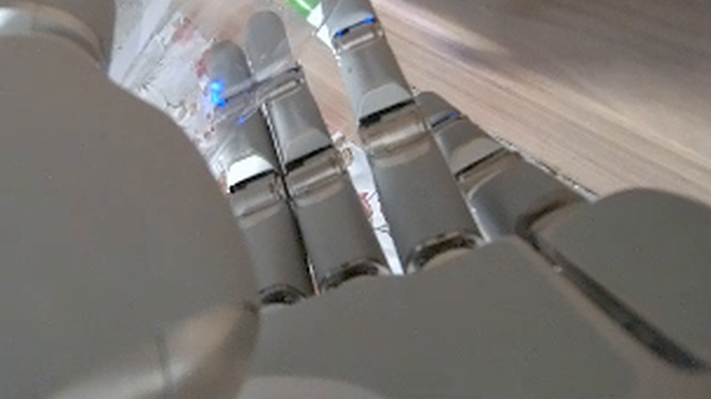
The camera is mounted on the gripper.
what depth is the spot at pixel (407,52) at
0.239 m.

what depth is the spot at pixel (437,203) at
0.110 m.

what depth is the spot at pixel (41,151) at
0.049 m.

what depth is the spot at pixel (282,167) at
0.125 m.

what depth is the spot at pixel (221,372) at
0.049 m.

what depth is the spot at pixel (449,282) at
0.068 m.

